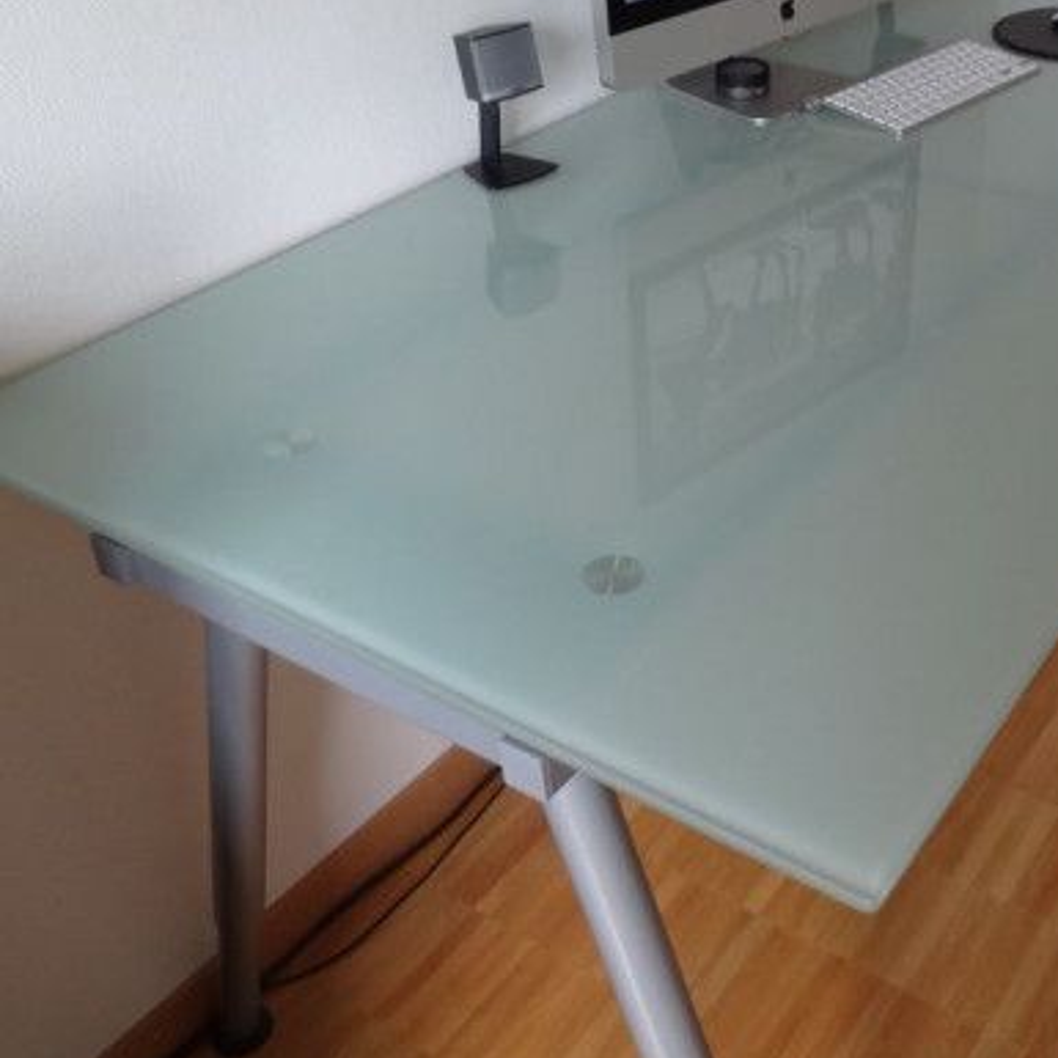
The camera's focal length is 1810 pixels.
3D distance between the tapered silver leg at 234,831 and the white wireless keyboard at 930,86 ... 1.23 m.
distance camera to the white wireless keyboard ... 2.31 m.
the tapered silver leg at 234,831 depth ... 2.00 m.
